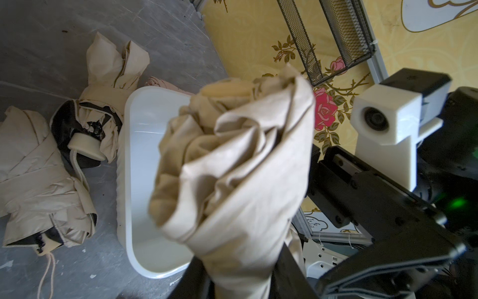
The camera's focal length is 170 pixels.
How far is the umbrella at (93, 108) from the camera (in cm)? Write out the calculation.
Physical span ~ 18.7 cm
Edge pixels: (73, 166), (116, 47)
Apparent span = sqrt((116 - 73)**2 + (166 - 47)**2) = 127 px
Distance from the camera = focal length * physical span / apparent span = 170 * 18.7 / 127 = 25.0 cm
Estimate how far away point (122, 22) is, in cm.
38.9
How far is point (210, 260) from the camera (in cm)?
6.4
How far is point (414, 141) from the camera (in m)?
0.116
